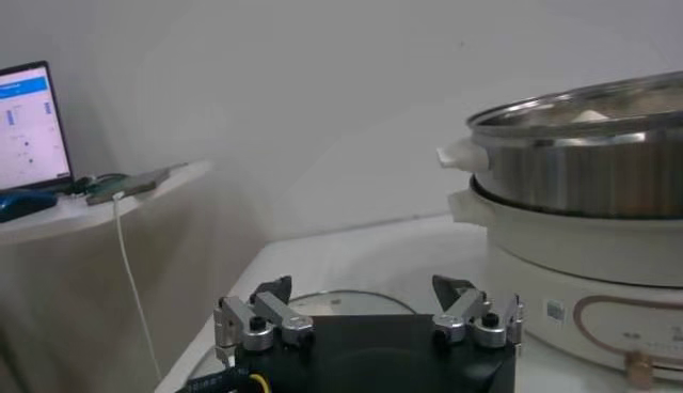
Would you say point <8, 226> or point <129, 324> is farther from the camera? point <129, 324>
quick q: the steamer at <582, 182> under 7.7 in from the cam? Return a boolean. false
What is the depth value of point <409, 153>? 28.1 in
